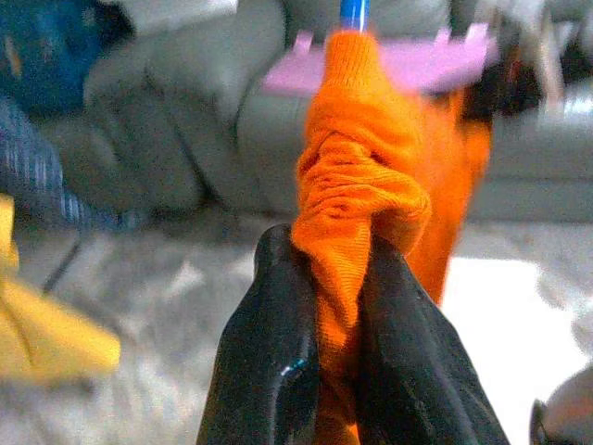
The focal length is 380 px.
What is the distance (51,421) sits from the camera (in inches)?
33.74

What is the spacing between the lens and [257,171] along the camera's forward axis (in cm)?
97.8

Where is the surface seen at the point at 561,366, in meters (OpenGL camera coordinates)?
(0.564, -0.313, -0.800)

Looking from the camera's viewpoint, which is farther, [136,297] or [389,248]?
[136,297]

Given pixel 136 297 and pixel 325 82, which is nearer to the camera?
pixel 325 82

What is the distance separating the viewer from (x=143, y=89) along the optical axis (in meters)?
0.91

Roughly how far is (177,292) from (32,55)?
2.257 feet

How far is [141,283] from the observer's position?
1083 millimetres

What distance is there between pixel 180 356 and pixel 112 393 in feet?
0.56

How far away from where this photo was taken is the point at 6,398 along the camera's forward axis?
911 mm

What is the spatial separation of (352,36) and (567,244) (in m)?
1.15

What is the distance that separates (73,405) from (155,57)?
33.08 inches

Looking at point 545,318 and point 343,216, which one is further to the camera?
point 545,318

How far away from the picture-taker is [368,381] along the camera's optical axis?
0.197ft

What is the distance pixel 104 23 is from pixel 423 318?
1.24 meters

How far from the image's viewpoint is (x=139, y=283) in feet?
3.56

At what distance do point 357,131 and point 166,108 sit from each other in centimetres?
96.6

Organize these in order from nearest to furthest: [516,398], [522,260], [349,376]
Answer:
[349,376], [516,398], [522,260]

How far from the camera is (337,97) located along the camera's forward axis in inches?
3.12

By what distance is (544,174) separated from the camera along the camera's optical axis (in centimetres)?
88.0

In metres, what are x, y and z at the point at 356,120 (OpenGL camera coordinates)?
(0.012, 0.021, -0.078)

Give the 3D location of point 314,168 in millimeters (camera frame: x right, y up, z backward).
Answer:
(3, 11, -78)

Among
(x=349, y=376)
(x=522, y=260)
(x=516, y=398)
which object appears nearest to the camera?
(x=349, y=376)
